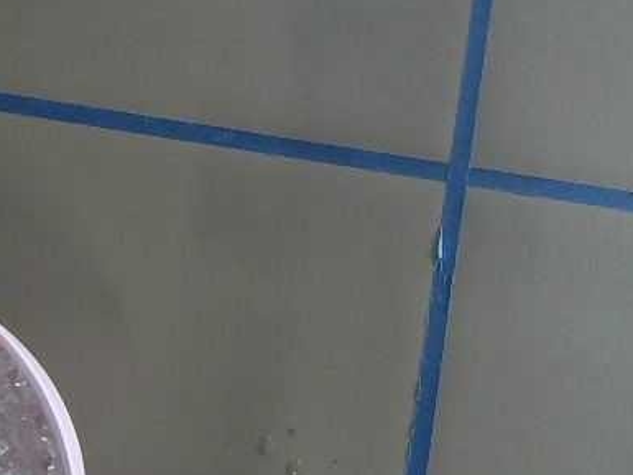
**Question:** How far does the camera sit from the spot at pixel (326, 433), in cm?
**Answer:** 37.0 cm

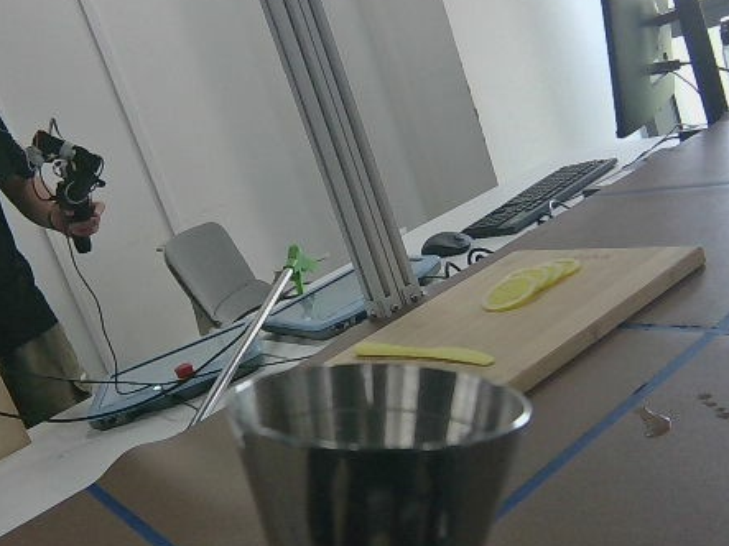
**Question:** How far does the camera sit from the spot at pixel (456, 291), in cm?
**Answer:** 85.3 cm

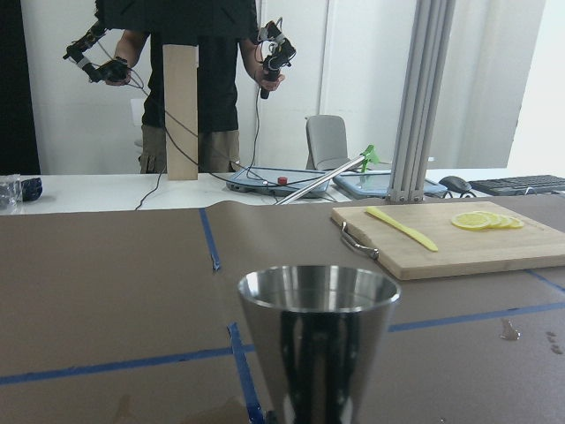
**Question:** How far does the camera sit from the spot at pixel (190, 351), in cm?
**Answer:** 35.7 cm

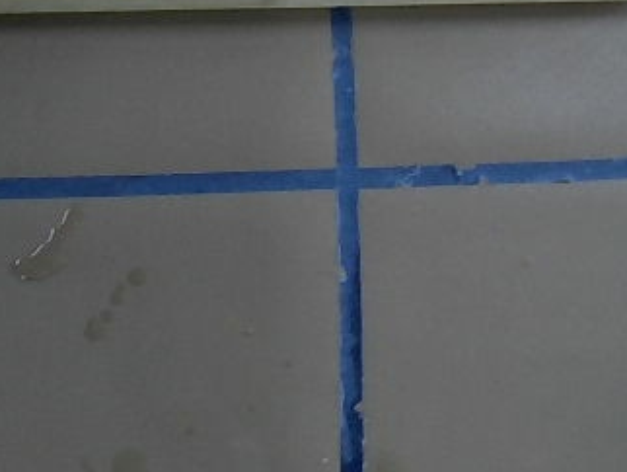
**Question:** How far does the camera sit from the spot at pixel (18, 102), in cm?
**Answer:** 43.2 cm

